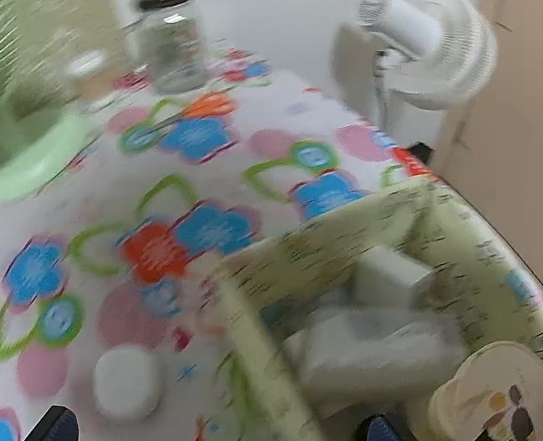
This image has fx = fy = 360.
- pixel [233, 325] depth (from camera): 15.5 cm.
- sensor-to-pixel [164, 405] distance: 21.4 cm.
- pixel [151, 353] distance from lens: 23.8 cm.
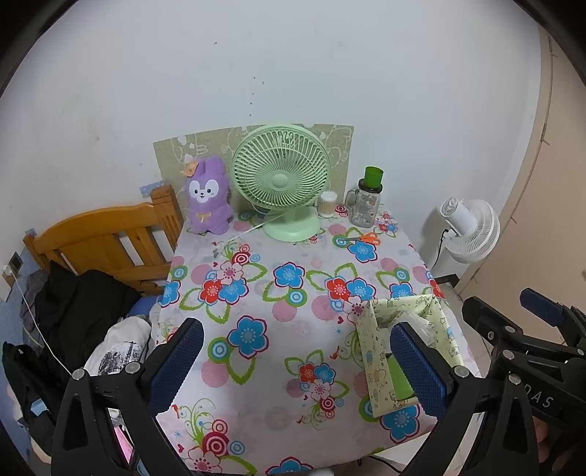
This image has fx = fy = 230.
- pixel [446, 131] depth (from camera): 60.0 cm.
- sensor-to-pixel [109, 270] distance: 73.9 cm.
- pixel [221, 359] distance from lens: 39.2 cm.
